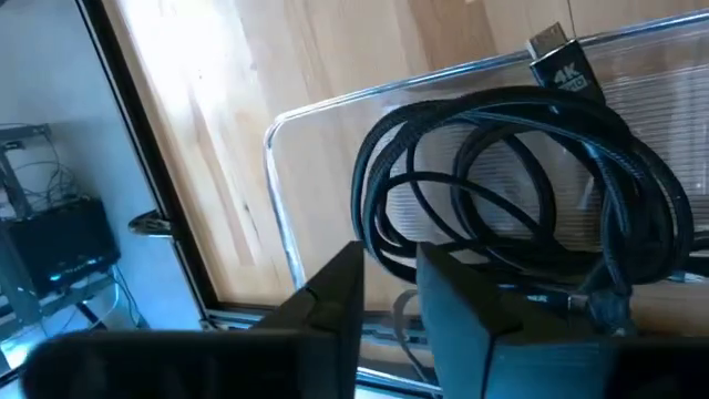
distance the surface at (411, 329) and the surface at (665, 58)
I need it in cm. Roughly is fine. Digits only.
25
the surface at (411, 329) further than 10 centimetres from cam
Yes.
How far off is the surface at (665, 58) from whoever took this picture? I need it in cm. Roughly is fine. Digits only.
18
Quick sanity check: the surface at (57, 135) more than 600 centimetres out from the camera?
No.
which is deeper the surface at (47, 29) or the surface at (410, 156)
surface at (47, 29)
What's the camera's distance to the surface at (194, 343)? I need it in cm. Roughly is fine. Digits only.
3
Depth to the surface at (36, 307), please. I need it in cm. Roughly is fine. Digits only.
225
